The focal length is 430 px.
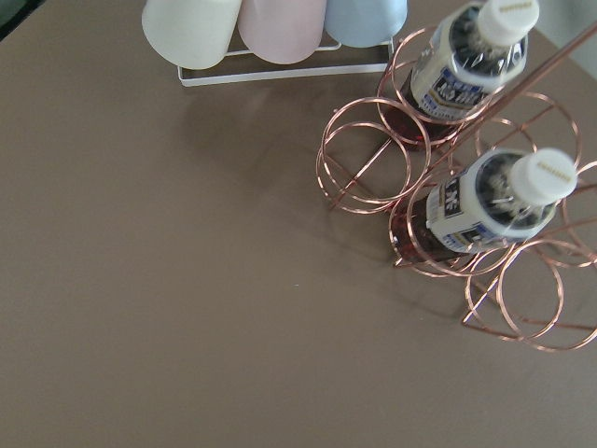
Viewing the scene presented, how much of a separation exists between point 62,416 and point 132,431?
7.0cm

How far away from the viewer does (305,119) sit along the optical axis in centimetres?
44.8

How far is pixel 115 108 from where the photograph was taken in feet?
1.47

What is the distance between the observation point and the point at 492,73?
316 millimetres

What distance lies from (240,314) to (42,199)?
23.1 centimetres

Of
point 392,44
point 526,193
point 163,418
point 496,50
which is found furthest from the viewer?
point 392,44

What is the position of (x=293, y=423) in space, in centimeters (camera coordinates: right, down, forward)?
(-0.5, 18.8, 41.5)

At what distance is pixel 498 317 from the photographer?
42.8 centimetres

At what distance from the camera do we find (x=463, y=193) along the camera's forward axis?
30.8 centimetres

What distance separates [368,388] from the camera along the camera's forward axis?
1.376ft

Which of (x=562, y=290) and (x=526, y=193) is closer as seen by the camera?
(x=526, y=193)

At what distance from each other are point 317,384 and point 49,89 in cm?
40.6

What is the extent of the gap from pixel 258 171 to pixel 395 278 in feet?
0.57

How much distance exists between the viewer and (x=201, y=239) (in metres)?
0.43

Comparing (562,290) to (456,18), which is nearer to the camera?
(456,18)

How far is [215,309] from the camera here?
1.399 feet

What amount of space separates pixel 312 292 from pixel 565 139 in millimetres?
305

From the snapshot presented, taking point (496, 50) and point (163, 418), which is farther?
point (163, 418)

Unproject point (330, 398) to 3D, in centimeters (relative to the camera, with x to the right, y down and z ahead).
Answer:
(3.1, 16.5, 41.8)

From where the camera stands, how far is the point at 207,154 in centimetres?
44.3

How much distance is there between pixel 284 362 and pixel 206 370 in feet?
0.25

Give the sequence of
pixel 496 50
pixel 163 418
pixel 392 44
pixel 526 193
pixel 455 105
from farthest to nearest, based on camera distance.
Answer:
pixel 392 44 → pixel 163 418 → pixel 455 105 → pixel 496 50 → pixel 526 193

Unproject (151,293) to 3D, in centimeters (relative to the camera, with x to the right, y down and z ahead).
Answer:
(-14.5, 6.6, 42.8)
